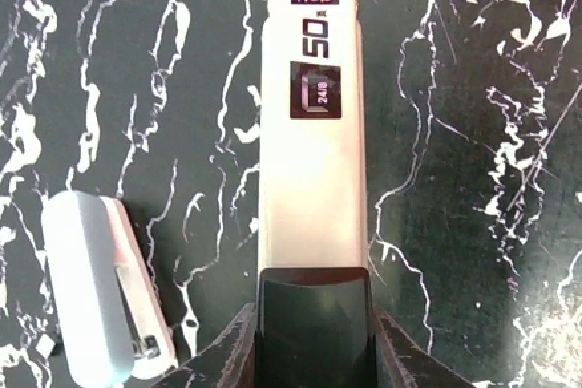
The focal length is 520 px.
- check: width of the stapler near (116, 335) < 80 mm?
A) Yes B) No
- A) Yes
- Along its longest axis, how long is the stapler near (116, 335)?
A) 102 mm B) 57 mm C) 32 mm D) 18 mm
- A) 102 mm
